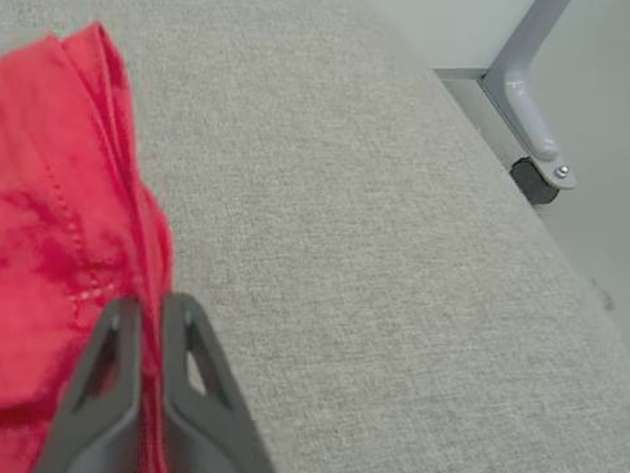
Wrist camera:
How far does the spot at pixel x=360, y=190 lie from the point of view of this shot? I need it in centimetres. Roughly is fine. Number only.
27
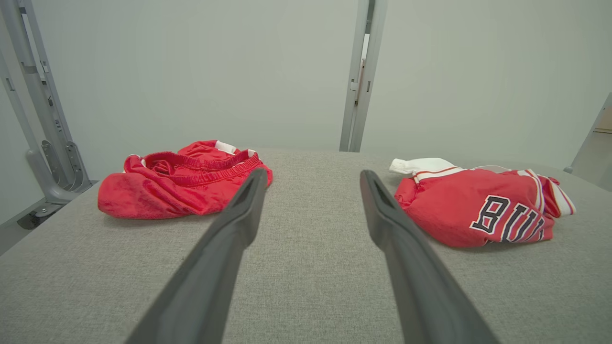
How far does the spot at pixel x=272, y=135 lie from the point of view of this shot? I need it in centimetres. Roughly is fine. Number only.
85
